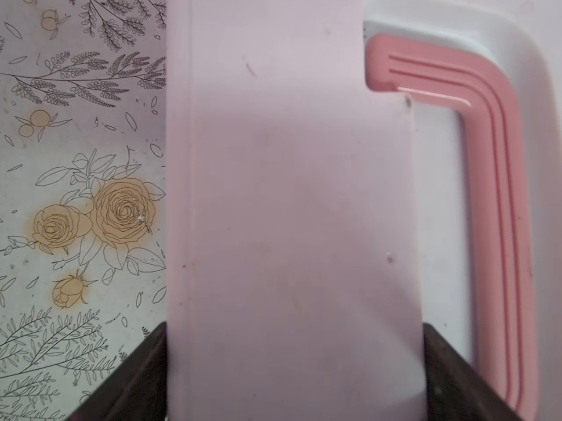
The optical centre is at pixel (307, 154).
Operator: From the spot where the gripper fingertips meet, where is the pink handle? I want three numbers in centimetres, along the camera axes x right, y down, z forward.
Robot: (5.1, -7.9, 0.1)
Operator: Determine the vector, in centimetres, from the camera's origin to the pink-tinted tool kit, with components along x right, y down, z forward.
Robot: (2.4, -0.1, 8.7)
